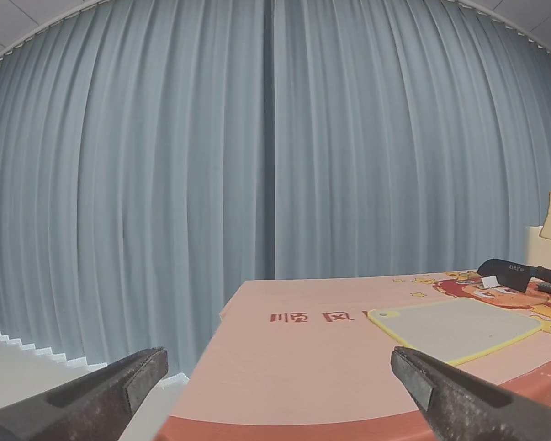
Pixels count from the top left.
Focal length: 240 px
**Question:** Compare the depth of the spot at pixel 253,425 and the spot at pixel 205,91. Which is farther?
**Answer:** the spot at pixel 205,91

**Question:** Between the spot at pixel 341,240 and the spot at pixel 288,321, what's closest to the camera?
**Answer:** the spot at pixel 288,321

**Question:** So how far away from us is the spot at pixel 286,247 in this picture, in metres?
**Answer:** 1.18 meters

